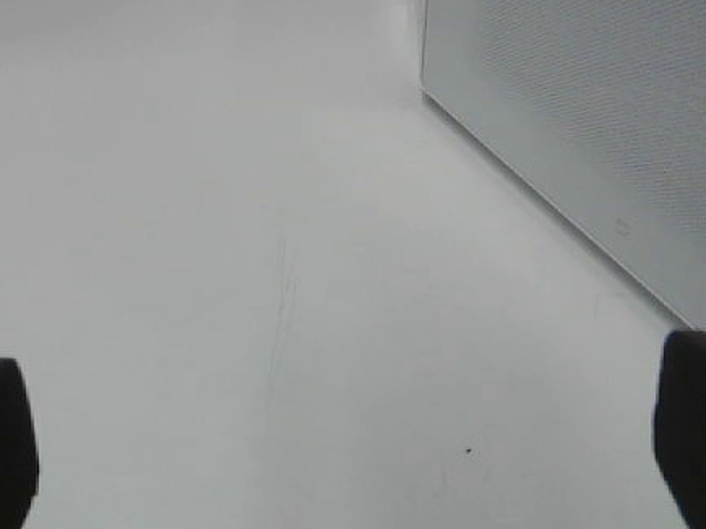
* **the spot at pixel x=57, y=195 z distance from camera:** 502 mm
* **the spot at pixel x=281, y=161 camera distance:** 517 mm
* **the spot at pixel x=353, y=192/the spot at pixel x=52, y=351 farther from lens:** the spot at pixel x=353, y=192
* **the spot at pixel x=544, y=200 depth estimate:** 491 mm
* **depth of the spot at pixel x=253, y=65:** 581 mm
* **d(the spot at pixel x=90, y=219, the spot at pixel x=544, y=200):** 278 mm
* **viewer distance to the spot at pixel x=90, y=219:** 489 mm
* **Euclidean the spot at pixel x=281, y=161–the spot at pixel x=353, y=192:** 55 mm
